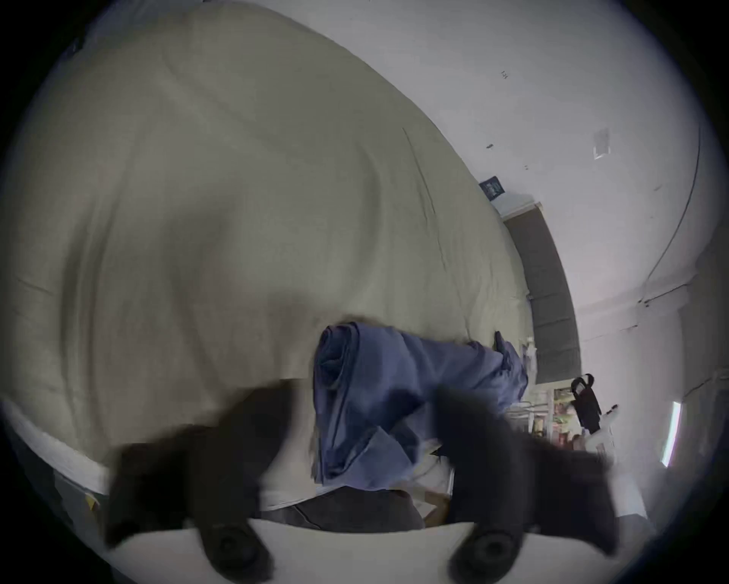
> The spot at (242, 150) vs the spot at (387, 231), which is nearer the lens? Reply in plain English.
The spot at (242, 150) is closest.
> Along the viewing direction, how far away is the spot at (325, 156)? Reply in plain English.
197 mm, roughly.
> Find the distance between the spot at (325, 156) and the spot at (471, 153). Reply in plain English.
Just about 1179 mm.
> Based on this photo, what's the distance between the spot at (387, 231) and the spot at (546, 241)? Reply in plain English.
1390 mm
